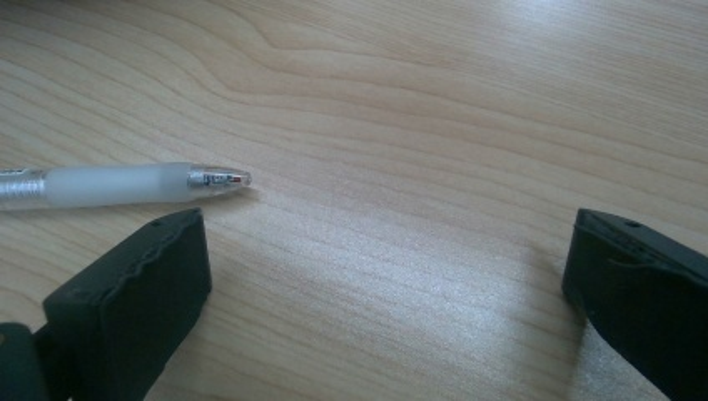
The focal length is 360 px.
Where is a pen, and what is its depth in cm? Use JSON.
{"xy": [92, 186], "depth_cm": 9.9}
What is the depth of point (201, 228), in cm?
7.7
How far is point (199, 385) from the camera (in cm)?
8.6
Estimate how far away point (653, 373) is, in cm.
6.6
